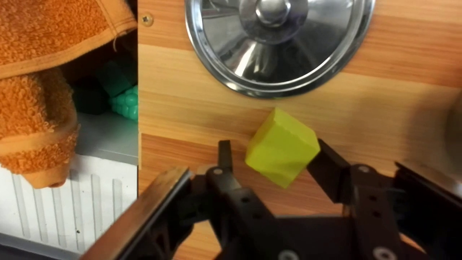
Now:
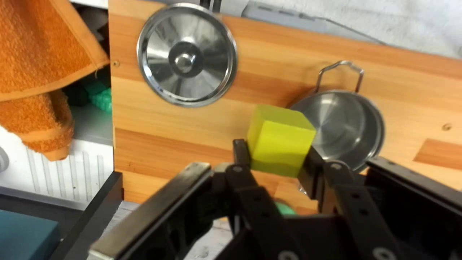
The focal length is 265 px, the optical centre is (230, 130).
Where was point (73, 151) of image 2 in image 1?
[77, 175]
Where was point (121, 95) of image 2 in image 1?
[150, 76]
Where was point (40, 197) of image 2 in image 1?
[29, 245]
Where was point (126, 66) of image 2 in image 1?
[163, 23]
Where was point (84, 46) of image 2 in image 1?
out of view
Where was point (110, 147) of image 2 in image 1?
[133, 167]
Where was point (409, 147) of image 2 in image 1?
out of view
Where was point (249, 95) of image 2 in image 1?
[389, 63]
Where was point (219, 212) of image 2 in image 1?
on the gripper
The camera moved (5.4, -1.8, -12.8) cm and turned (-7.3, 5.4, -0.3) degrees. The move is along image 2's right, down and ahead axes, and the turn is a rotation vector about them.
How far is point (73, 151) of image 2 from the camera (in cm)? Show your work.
Match in image 1: (77, 175)
Lens distortion: small
With the camera's turn undone = (77, 175) rotated by (7.3, -5.4, 0.3) degrees = (44, 142)
Shift in x = 44 - 73 = -29 px
Pixels from centre = 44 - 230 = -186 px
Depth = (focal length · move right - pixels from centre · move ahead) / shift = (265 · 5.4 - (-186) · (-12.8)) / (-29) = (1431 - 2380.8) / (-29) = -949.8 / (-29) = 32.8 cm
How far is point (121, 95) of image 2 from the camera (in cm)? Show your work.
Match in image 1: (150, 76)
Lens distortion: small
With the camera's turn undone = (150, 76) rotated by (7.3, -5.4, 0.3) degrees = (119, 37)
Shift in y = 37 - 95 = -58 px
Pixels from centre = 37 - 130 = -93 px
Depth = (focal length · move down - pixels from centre · move ahead) / shift = (265 · (-1.8) - (-93) · (-12.8)) / (-58) = (-477 - 1190.4) / (-58) = -1667.4 / (-58) = 28.7 cm
